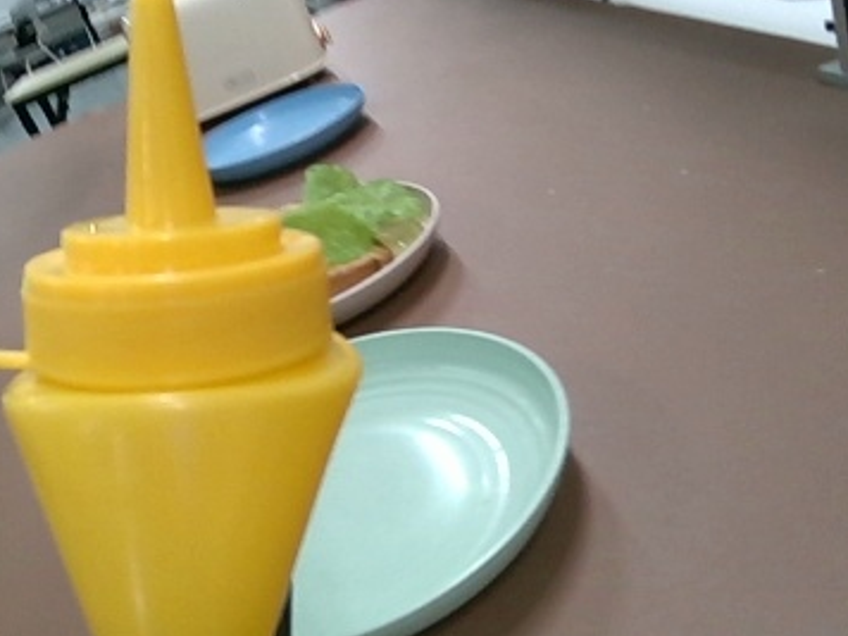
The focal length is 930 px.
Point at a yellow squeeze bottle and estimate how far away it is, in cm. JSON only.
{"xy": [179, 401], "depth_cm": 9.9}
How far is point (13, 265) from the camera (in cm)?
94.8
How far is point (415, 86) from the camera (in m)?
0.97
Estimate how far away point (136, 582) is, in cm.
10.2
